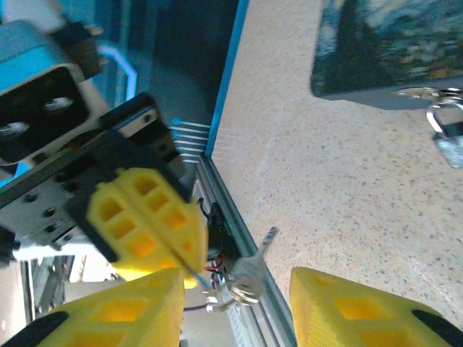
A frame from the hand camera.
Say how far the tool tip is from the padlock. Reply in plain English.
=> The separation between the fingertips and the padlock measures 15.8cm.
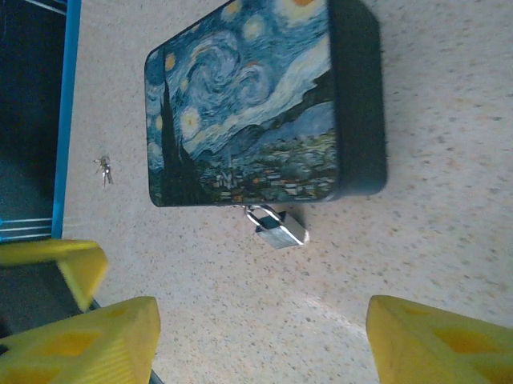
Say how far the tool tip is from the small silver padlock. Reply in plain English.
=> The separation between the fingertips and the small silver padlock measures 13.9cm.
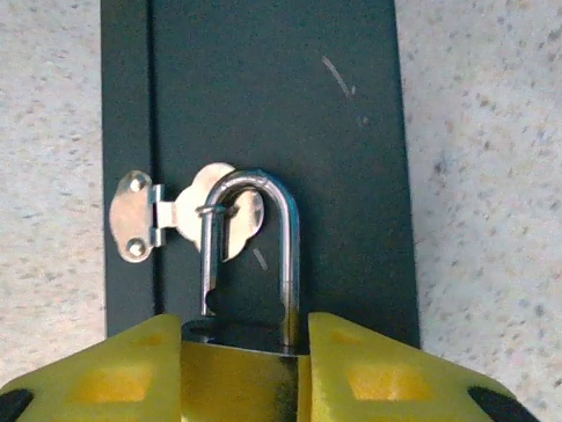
Say how far the tool tip is from the U-shaped shackle. Reply in plain English.
=> The separation between the fingertips and the U-shaped shackle measures 3.4cm.
